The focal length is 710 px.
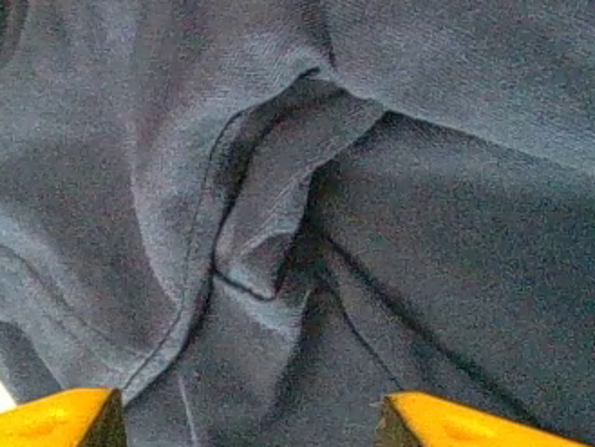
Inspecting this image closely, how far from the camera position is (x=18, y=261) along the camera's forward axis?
7.35 inches

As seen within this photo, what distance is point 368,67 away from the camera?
13.0cm

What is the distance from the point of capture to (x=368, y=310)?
6.07 inches

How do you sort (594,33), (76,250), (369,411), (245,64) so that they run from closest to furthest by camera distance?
(594,33) → (245,64) → (369,411) → (76,250)

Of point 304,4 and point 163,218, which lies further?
point 163,218

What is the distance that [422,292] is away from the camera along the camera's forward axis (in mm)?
150

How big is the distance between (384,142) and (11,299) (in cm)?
11.2

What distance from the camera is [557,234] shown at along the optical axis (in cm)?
13.6

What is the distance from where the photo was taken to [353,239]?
15.7 centimetres

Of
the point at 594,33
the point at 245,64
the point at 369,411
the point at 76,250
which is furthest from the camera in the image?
the point at 76,250

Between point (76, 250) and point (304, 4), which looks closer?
point (304, 4)

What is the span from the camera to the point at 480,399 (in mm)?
141

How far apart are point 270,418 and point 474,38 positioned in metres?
0.095

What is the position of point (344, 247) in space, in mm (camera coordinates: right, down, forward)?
(10, 5, 158)

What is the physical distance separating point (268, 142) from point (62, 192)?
6.4cm

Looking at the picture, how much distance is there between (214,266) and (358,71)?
5.7 cm

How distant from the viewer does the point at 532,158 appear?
13.5cm

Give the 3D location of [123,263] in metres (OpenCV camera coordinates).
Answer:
(-0.044, 0.010, 0.177)

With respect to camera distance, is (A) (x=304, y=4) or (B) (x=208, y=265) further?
(B) (x=208, y=265)

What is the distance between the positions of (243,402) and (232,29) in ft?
0.275

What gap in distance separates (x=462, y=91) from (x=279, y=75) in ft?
0.112

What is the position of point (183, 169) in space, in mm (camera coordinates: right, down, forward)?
(-25, -12, 151)

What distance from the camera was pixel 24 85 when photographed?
18.0 cm
